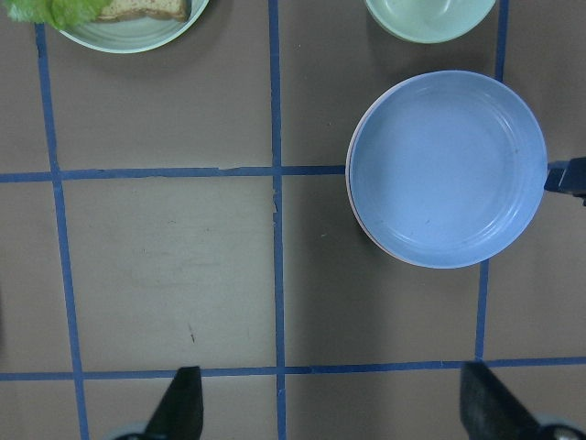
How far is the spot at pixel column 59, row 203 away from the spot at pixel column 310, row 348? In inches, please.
about 13.0 in
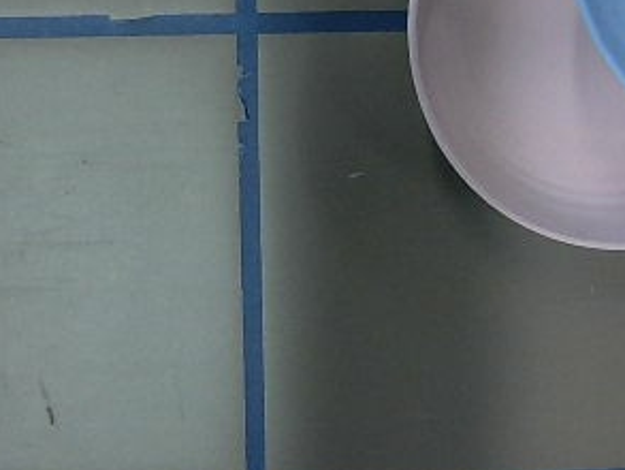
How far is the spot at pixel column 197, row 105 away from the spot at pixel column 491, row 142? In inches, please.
about 5.5 in
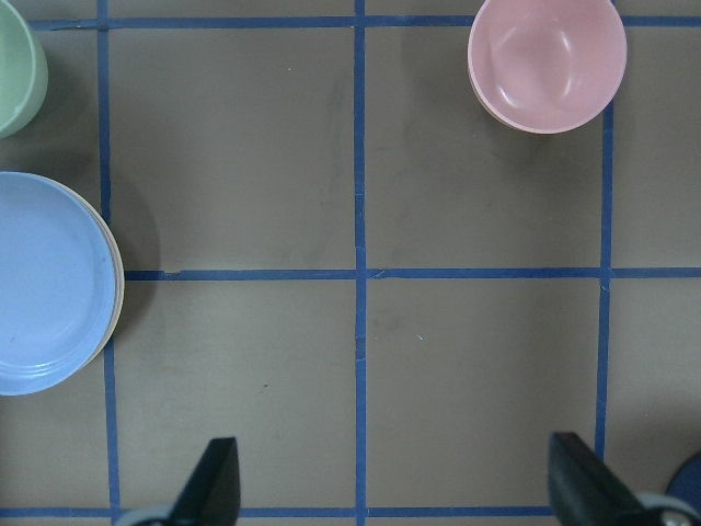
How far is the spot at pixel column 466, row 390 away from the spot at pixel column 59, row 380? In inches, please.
about 15.0 in
